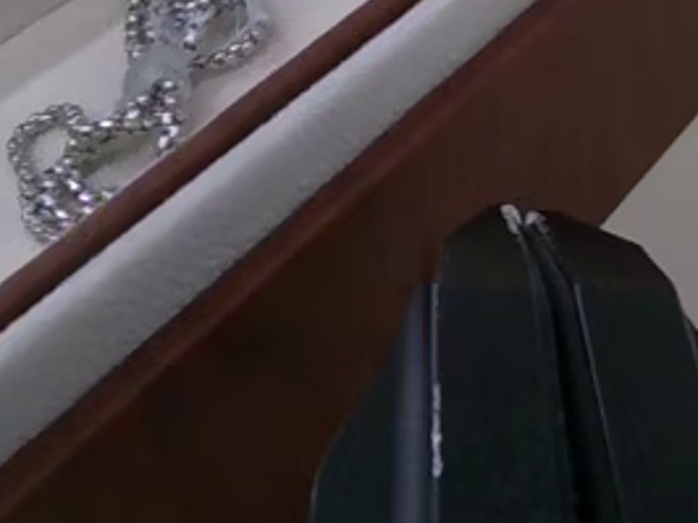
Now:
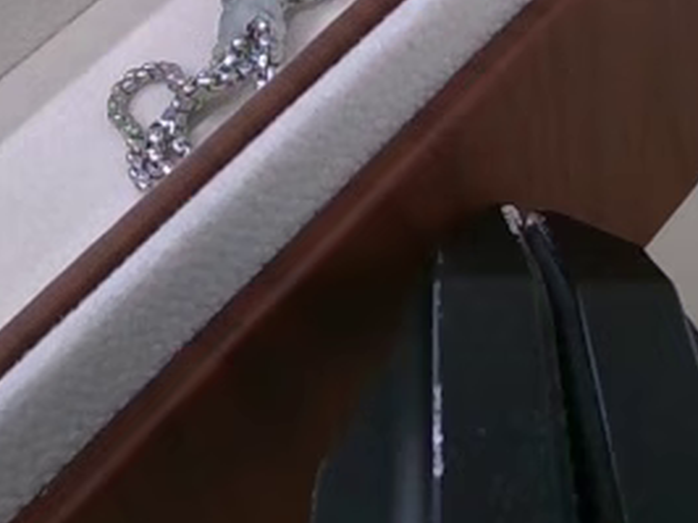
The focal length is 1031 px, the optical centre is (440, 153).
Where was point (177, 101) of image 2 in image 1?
[72, 149]
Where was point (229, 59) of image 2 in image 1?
[133, 113]
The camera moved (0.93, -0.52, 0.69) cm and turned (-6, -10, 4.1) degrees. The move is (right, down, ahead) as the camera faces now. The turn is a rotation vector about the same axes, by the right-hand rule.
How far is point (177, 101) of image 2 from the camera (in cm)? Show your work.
Match in image 1: (72, 149)
Lens distortion: small
With the camera's turn undone = (72, 149) rotated by (6, 10, -4.1) degrees = (260, 62)
Parallax in x = 260 − 177 = 83 px
Pixels from centre = 260 − 440 = -180 px
Depth = (focal length × move right − pixels from centre × move ahead) ÷ parallax = (1031 × 0.93 − (-180) × 0.69) ÷ 83 = (958.83 − (-124.2)) ÷ 83 = 1083.03 ÷ 83 = 13.0 cm
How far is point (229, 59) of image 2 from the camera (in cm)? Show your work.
Match in image 1: (133, 113)
Lens distortion: small
With the camera's turn undone = (133, 113) rotated by (6, 10, -4.1) degrees = (314, 22)
Parallax in x = 314 − 229 = 85 px
Pixels from centre = 314 − 440 = -126 px
Depth = (focal length × move right − pixels from centre × move ahead) ÷ parallax = (1031 × 0.93 − (-126) × 0.69) ÷ 85 = (958.83 − (-86.94)) ÷ 85 = 1045.77 ÷ 85 = 12.3 cm
